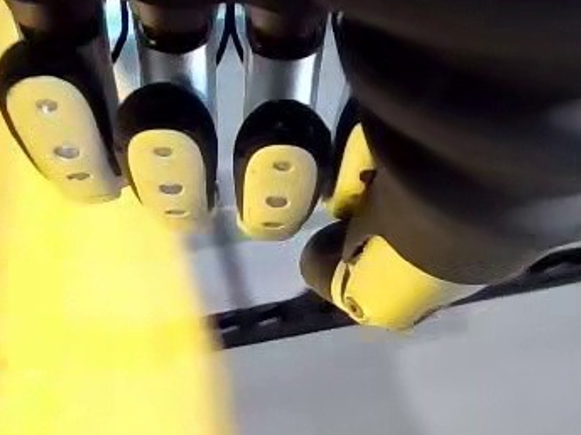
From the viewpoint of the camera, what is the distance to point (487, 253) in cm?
8.2

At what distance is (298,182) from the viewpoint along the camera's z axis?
11.7cm

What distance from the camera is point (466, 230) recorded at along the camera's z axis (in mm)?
76

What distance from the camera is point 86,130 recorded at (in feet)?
0.345

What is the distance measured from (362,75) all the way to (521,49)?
0.075ft

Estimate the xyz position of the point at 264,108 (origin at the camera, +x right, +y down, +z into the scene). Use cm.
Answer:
(-0.6, -2.4, 11.6)

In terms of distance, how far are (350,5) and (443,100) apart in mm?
16

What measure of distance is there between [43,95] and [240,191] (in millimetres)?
45

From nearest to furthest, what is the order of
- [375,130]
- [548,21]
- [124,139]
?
[548,21] → [375,130] → [124,139]

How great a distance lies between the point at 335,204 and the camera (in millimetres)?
132

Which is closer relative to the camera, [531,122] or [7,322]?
[531,122]

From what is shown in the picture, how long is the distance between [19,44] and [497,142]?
8.5 centimetres

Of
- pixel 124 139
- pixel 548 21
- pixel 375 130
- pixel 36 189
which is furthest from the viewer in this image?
pixel 36 189

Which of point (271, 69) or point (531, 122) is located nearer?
point (531, 122)

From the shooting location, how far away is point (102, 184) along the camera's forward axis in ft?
0.387

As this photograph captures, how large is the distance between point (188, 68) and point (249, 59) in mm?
15

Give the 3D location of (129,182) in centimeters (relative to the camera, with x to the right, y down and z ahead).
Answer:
(-3.8, -0.8, 12.1)

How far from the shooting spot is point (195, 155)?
0.365 feet

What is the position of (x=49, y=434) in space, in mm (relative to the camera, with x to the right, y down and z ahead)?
(-66, 59, 136)

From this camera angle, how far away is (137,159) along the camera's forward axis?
11.0cm

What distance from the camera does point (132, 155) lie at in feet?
0.360

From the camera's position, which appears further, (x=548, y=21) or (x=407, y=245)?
(x=407, y=245)

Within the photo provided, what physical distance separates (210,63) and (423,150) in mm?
74
